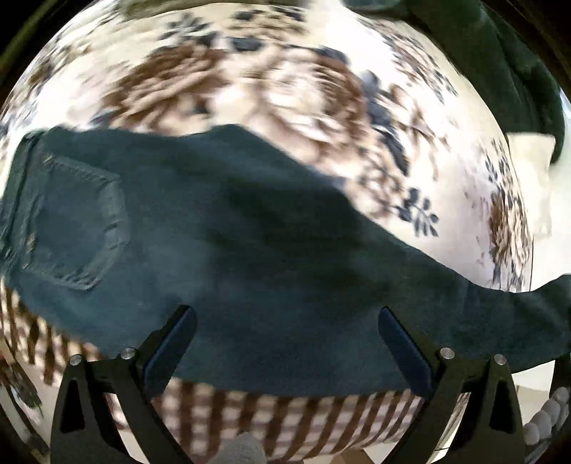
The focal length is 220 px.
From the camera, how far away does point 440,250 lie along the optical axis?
0.591 ft

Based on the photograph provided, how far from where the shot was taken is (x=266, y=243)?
13.7 centimetres

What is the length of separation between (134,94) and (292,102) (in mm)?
148

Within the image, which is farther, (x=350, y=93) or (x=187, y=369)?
(x=350, y=93)

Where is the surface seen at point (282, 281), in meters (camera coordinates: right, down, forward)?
(-0.005, 0.024, 0.135)

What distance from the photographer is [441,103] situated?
0.203 meters

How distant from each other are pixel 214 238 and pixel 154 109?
0.437 feet

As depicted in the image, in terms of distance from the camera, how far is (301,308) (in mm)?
134

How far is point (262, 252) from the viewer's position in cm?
13.6

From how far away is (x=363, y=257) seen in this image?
150mm

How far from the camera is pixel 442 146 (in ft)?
0.634

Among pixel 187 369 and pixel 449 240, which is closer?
pixel 187 369

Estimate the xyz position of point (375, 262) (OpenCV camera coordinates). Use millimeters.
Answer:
(64, 15, 152)

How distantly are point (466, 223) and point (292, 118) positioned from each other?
22.7 cm

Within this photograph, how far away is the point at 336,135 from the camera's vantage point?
0.162 metres

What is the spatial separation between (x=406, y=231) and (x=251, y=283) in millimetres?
138

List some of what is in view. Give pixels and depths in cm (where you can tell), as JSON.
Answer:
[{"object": "floral bedspread", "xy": [307, 93], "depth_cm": 15.9}, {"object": "back pocket", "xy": [71, 221]}, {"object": "pants", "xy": [221, 257], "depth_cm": 12.9}]
